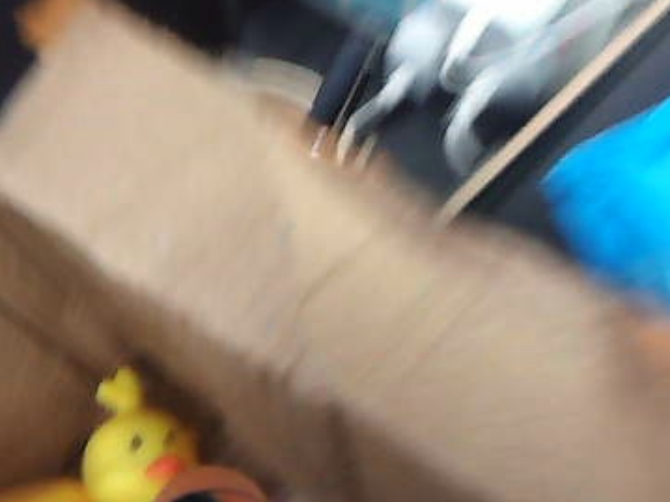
Is the spot at (314, 217) nearer to the camera than the spot at (441, 135), or the other way round?
The spot at (314, 217).
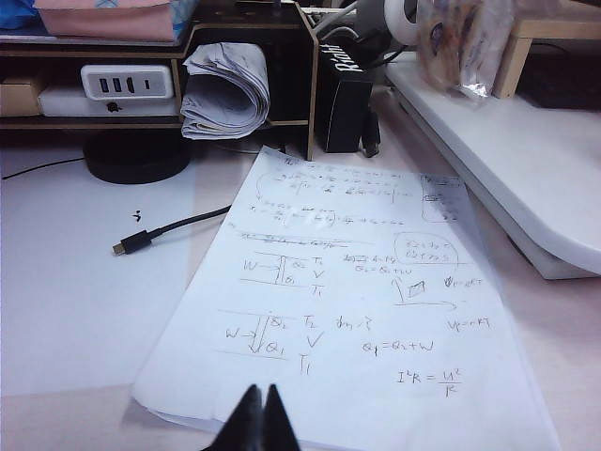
Is the spot at (230, 26) nearer to the camera than the spot at (413, 381), or the other way round?
The spot at (413, 381).
